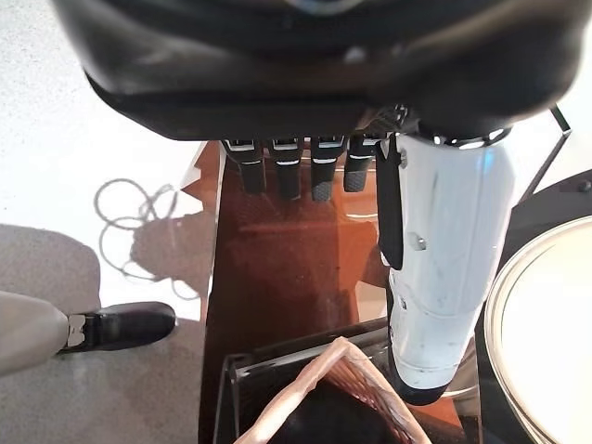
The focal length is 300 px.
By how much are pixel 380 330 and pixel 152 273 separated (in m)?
0.382

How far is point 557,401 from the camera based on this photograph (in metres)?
0.285

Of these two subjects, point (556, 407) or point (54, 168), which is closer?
point (556, 407)

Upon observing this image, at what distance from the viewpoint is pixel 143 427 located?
1.543ft

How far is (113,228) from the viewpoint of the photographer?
0.493 metres

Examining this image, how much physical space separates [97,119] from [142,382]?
437 mm

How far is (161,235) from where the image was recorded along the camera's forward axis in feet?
1.694

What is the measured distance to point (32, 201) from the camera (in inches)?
18.19

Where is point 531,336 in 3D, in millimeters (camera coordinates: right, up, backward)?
(250, -122, -312)

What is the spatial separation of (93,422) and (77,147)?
0.422m

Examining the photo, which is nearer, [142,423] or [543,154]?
[142,423]

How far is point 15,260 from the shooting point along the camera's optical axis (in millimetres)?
443

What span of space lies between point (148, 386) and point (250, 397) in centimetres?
34.2

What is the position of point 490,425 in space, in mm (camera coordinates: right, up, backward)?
(210, -220, -319)

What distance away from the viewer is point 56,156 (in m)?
0.485

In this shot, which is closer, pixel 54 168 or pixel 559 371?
pixel 559 371

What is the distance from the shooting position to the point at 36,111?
0.489 m

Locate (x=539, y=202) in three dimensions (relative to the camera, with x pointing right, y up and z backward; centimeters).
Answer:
(32.3, 2.5, -38.7)

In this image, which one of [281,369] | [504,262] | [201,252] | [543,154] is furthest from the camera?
[543,154]

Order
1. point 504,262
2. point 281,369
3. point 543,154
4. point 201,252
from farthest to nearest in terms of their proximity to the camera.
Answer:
point 543,154 > point 201,252 > point 504,262 > point 281,369

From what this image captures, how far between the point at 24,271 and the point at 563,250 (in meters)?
0.689

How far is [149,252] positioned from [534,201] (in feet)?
1.902

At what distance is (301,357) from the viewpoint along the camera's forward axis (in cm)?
24.7
